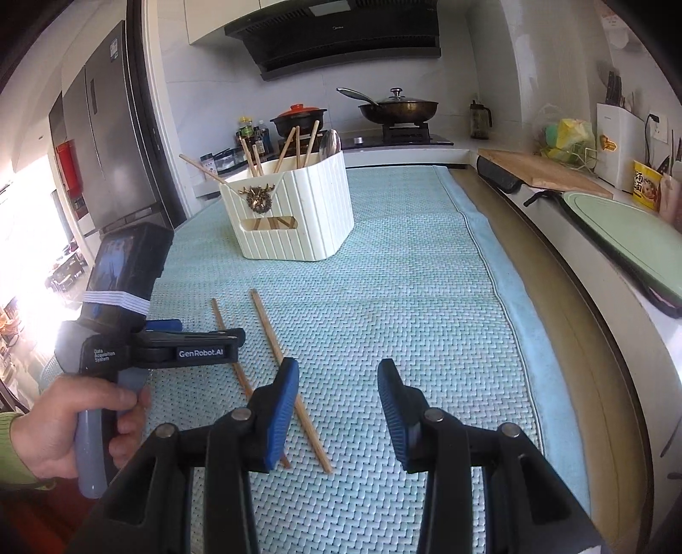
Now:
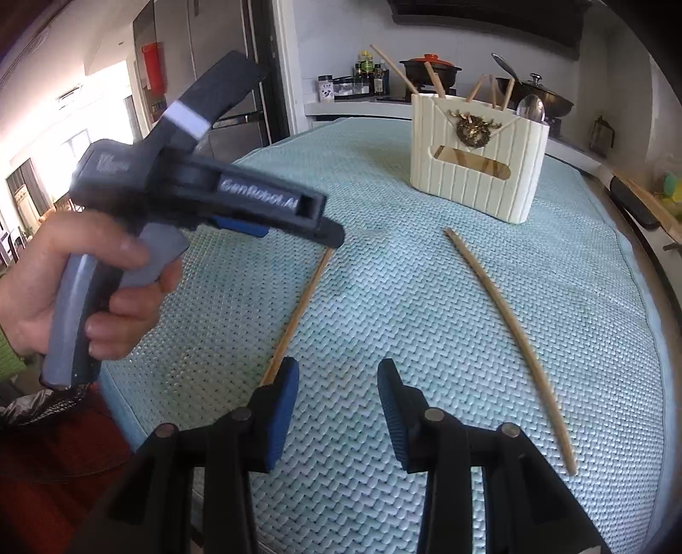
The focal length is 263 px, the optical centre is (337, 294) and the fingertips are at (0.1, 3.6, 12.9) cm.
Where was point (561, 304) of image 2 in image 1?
[345, 322]
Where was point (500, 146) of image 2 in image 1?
[281, 203]
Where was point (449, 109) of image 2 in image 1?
[238, 189]
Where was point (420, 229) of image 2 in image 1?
[233, 297]
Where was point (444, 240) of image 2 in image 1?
[249, 300]
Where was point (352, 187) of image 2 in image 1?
[202, 271]
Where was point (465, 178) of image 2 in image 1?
[270, 238]
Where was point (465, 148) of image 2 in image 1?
[260, 215]
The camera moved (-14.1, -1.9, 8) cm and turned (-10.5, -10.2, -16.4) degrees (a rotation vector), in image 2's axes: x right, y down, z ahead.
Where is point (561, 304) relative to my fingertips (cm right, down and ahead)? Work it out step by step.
Match in image 1: (345, 322)
Lens distortion: too large to triangulate
Depth by eye: about 16.1 cm
Right of the camera: about 19.0 cm
Down from the camera: about 0.8 cm
Offset = (right, down, depth) - fingertips = (19.0, 0.8, 16.1) - (0.1, 3.6, 12.9) = (18.9, -2.8, 3.2) cm
Between the fingers? no
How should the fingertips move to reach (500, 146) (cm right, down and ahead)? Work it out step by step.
Match in image 1: (281, 203)
Lens distortion: too large to triangulate
Depth by eye: about 19.6 cm
Right of the camera: about 16.6 cm
Down from the camera: about -15.1 cm
Offset = (right, down, depth) - fingertips = (16.6, -15.1, 19.6) - (0.1, 3.6, 12.9) = (16.5, -18.7, 6.7) cm
Between the fingers? no
